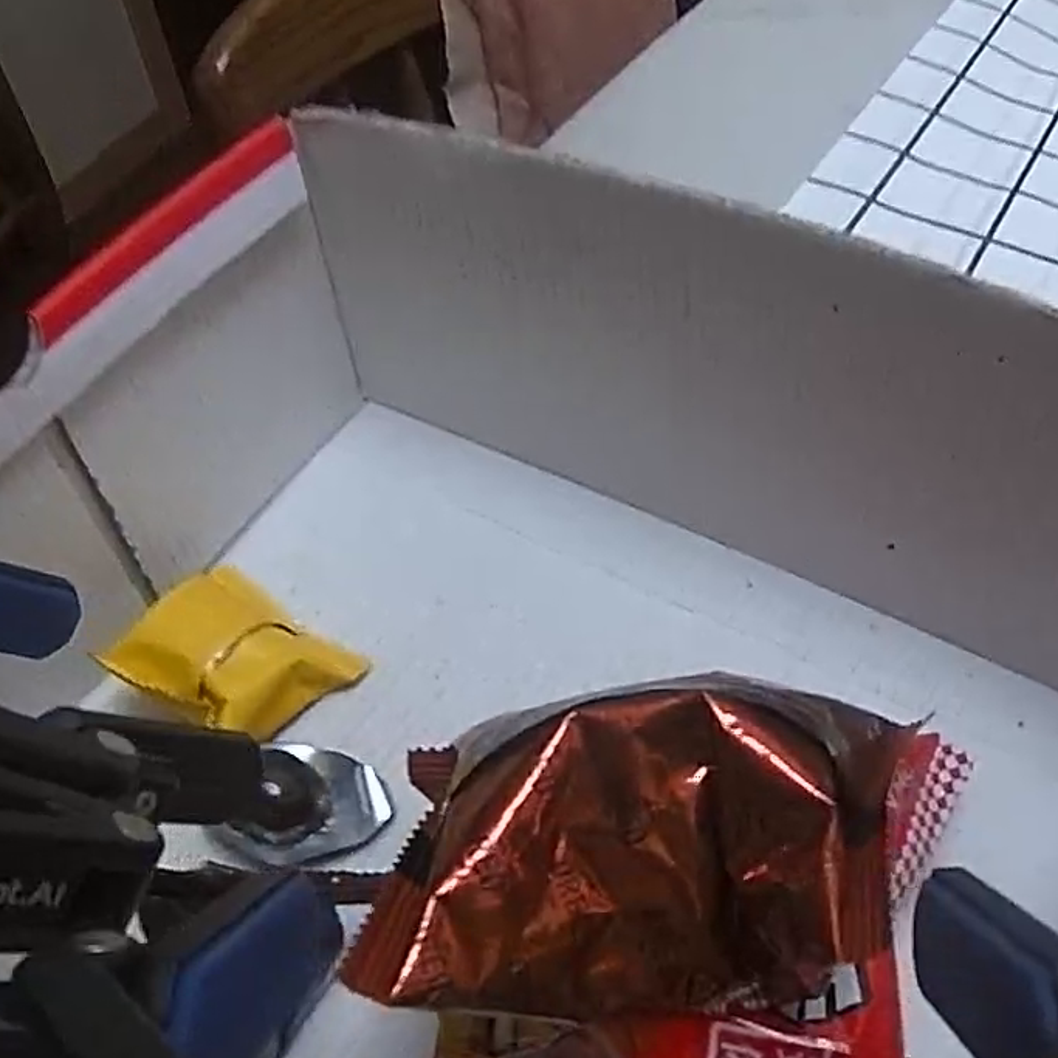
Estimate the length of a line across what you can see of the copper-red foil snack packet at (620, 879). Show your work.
Real size ≈ 5.5 cm
Endpoints: (609, 1016), (636, 690)
Size in pixels = √((636 - 609)² + (1016 - 690)²) = 327 px
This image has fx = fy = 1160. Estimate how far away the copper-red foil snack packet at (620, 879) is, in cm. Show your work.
Depth = focal length × real size / size in pixels = 1160 × 5.5 / 327 = 19.5 cm
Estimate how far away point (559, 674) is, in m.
0.30
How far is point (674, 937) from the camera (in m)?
0.18
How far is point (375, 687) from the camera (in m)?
0.30
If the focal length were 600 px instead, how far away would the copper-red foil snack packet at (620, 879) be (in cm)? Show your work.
Depth = focal length × real size / size in pixels = 600 × 5.5 / 327 = 10.1 cm
